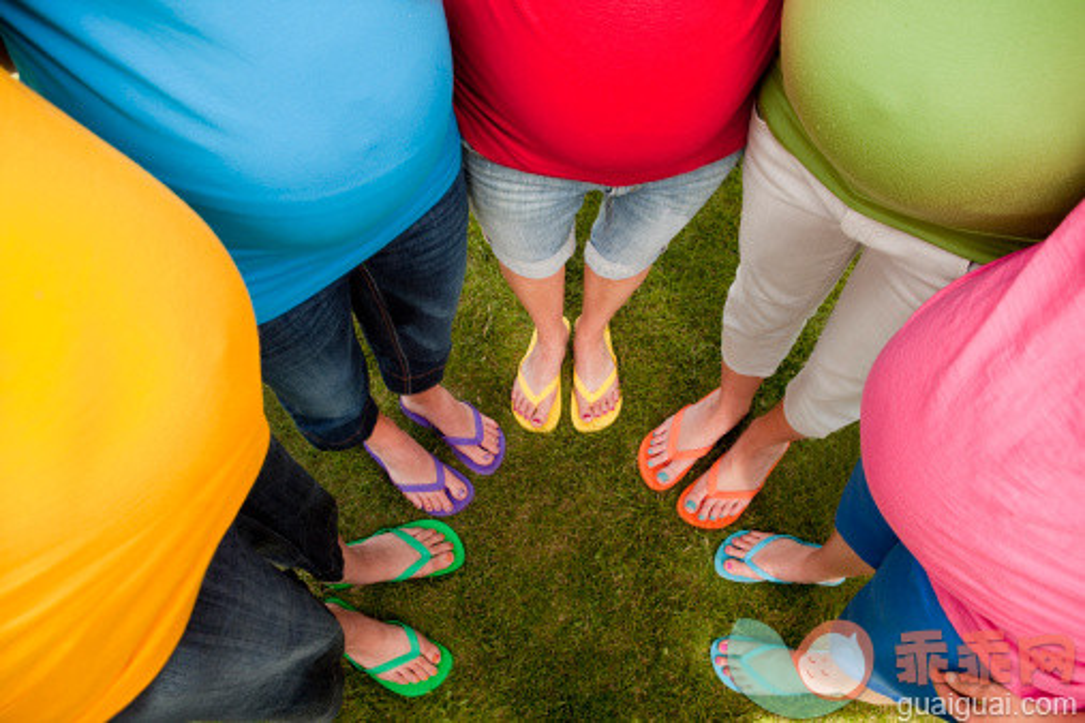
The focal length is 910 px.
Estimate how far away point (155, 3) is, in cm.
82.3
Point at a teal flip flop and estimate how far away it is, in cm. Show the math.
Position in the image: (418, 548)
Endpoints: (328, 585), (461, 542)
Apparent span = √((461 - 328)² + (585 - 542)²) = 140 px
Physical span ≈ 25.1 cm
Depth = focal length · physical span / apparent span = 910 · 25.1 / 140 = 163.2 cm
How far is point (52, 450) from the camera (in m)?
0.707
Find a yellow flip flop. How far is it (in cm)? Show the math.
Position in the image: (542, 394)
Endpoints: (536, 330), (540, 433)
Apparent span = √((540 - 536)² + (433 - 330)²) = 103 px
Physical span ≈ 19.5 cm
Depth = focal length · physical span / apparent span = 910 · 19.5 / 103 = 172.3 cm
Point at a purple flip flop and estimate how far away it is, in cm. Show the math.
Position in the image: (433, 484)
Endpoints: (362, 445), (471, 499)
Apparent span = √((471 - 362)² + (499 - 445)²) = 122 px
Physical span ≈ 22.1 cm
Depth = focal length · physical span / apparent span = 910 · 22.1 / 122 = 164.8 cm
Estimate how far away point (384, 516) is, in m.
1.694
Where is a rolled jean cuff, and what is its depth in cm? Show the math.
Position in the image: (542, 264)
Endpoints: (501, 264), (572, 255)
Apparent span = √((572 - 501)² + (264 - 255)²) = 72 px
Physical span ≈ 10.5 cm
Depth = focal length · physical span / apparent span = 910 · 10.5 / 72 = 132.7 cm
